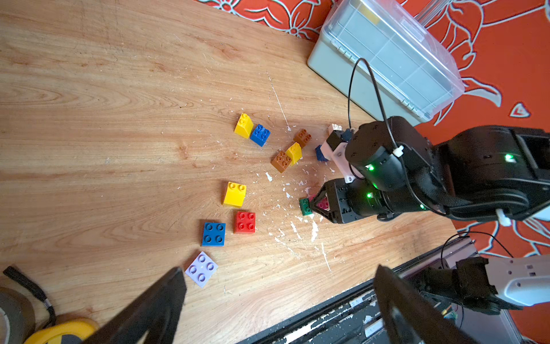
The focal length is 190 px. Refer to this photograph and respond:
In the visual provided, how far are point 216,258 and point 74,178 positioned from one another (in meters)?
0.221

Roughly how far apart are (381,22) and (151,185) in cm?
59.3

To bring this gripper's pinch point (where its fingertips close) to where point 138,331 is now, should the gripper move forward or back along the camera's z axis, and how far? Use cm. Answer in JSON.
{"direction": "back", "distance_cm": 2.6}

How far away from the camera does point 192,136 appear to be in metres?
0.360

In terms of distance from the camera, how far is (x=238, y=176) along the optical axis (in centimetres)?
36.7

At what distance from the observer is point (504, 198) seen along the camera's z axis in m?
0.180

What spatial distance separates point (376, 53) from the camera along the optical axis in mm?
510

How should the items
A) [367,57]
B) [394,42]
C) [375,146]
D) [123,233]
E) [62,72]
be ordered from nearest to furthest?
[375,146] < [123,233] < [62,72] < [394,42] < [367,57]

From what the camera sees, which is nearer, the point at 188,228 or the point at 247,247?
the point at 188,228

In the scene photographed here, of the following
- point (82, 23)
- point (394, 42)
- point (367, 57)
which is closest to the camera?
point (82, 23)

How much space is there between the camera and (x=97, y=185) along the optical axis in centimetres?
27.1

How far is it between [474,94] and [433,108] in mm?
193

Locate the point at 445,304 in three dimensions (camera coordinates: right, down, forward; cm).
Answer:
(39.1, 30.3, 44.9)

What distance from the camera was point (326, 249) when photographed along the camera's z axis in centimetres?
38.6

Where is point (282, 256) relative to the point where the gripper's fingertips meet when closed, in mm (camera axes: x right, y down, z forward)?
(8, 99, 247)

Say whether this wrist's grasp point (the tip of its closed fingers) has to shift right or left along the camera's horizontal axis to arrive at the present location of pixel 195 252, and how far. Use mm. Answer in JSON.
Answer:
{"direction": "left", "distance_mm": 125}

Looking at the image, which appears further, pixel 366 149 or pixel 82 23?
pixel 82 23

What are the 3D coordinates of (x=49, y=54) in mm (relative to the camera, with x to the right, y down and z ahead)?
(-370, -169, 311)

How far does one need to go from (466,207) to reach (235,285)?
30.5 centimetres

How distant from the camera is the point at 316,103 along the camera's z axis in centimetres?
55.7

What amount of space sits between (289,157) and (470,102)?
65.1 centimetres

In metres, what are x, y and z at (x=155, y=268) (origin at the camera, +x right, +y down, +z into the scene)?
(-0.167, 0.131, 0.263)

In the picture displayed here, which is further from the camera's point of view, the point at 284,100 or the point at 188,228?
the point at 284,100

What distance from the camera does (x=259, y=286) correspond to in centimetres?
30.8

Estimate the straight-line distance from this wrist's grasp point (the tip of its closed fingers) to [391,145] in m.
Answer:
0.169

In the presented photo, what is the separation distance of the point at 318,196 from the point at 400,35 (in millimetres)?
433

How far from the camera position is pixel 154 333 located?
0.081m
